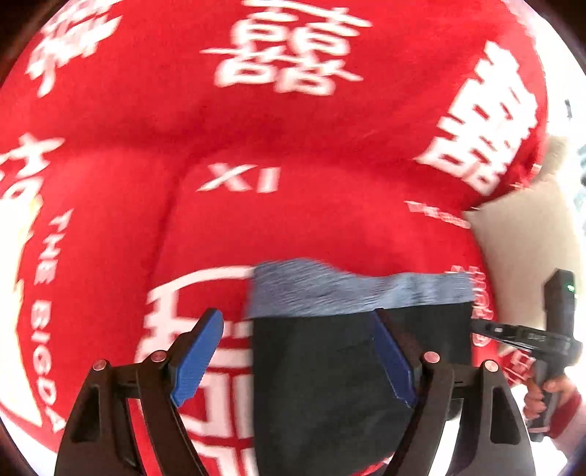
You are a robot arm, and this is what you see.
Which of these is closer to the viewer: the pants at pixel (x=352, y=366) or the red blanket at pixel (x=293, y=128)?
Answer:
pants
Which of these is closer to the viewer: the spot at pixel (x=381, y=141) or the spot at pixel (x=149, y=221)?
Answer:
spot at pixel (x=149, y=221)
Which of these is closer to the viewer: the spot at pixel (x=454, y=252) or the spot at pixel (x=207, y=296)?
Answer:
spot at pixel (x=207, y=296)
Which of these is closer to the viewer: the spot at pixel (x=356, y=209) or the spot at pixel (x=386, y=387)?
Answer:
spot at pixel (x=386, y=387)
Where along the depth axis is the spot at pixel (x=221, y=252), counting from the camera? Give it in m.
Answer:
0.251
If you stretched a string from the red blanket at pixel (x=293, y=128) straight to the pants at pixel (x=352, y=366), how long would it be? Give it in m.
Answer:
0.295
